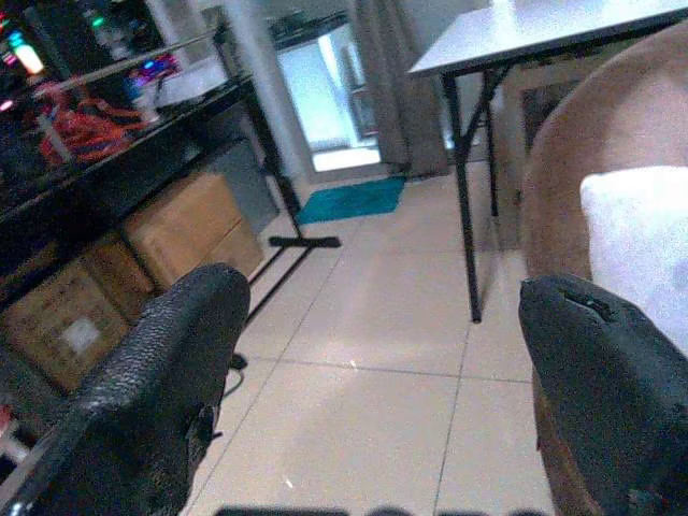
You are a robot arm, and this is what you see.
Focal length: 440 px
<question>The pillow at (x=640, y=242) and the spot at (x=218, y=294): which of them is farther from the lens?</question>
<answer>the pillow at (x=640, y=242)</answer>
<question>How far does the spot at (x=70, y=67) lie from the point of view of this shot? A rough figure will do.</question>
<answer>approximately 115 cm</answer>
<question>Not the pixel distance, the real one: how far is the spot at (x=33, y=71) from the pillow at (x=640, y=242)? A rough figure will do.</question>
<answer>approximately 141 cm</answer>
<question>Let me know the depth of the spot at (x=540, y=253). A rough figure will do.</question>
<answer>approximately 50 cm</answer>
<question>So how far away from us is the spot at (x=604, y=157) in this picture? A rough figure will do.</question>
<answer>approximately 52 cm</answer>
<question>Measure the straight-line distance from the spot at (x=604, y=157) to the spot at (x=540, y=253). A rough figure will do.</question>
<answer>approximately 14 cm</answer>
